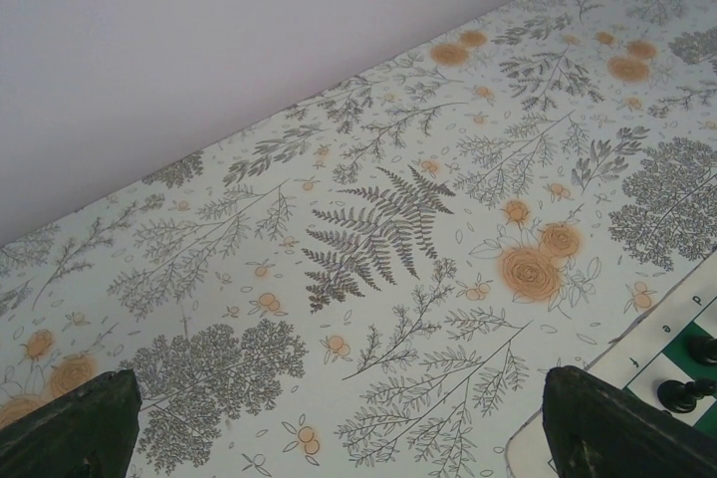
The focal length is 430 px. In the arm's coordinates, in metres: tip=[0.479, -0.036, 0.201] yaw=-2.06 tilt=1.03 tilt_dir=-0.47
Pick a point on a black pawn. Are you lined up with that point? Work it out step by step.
Black pawn: pixel (678, 395)
Where the gripper would land if it went straight down: (349, 477)
Gap right in the image ~ 0.202 m
Gap up in the image ~ 0.042 m
Image right, in the arm's axes = (cos(yaw), sin(yaw)) = (cos(-2.06), sin(-2.06)) = (-0.470, -0.883)
Image up, in the arm's axes = (-sin(yaw), cos(yaw)) = (0.883, -0.470)
Move = gap right * image right + gap up * image up = 0.202 * (-0.470, -0.883) + 0.042 * (0.883, -0.470) = (-0.058, -0.198) m
New position = tip + move = (0.479, -0.036) + (-0.058, -0.198) = (0.421, -0.234) m
Length of the move = sqrt((-0.058)**2 + (-0.198)**2) = 0.206 m
Lined up (within 0.02 m)? 0.206 >= 0.02, so no
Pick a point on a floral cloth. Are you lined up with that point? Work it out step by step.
Floral cloth: pixel (342, 281)
Where the gripper would land if it went straight down: (349, 477)
Gap right in the image ~ -0.003 m
Gap up in the image ~ 0.129 m
Image right, in the arm's axes = (cos(yaw), sin(yaw)) = (cos(-2.06), sin(-2.06)) = (-0.470, -0.883)
Image up, in the arm's axes = (-sin(yaw), cos(yaw)) = (0.883, -0.470)
Move = gap right * image right + gap up * image up = -0.003 * (-0.470, -0.883) + 0.129 * (0.883, -0.470) = (0.115, -0.058) m
New position = tip + move = (0.479, -0.036) + (0.115, -0.058) = (0.594, -0.094) m
Length of the move = sqrt(0.115**2 + (-0.058)**2) = 0.129 m
Lined up (within 0.02 m)? 0.129 >= 0.02, so no
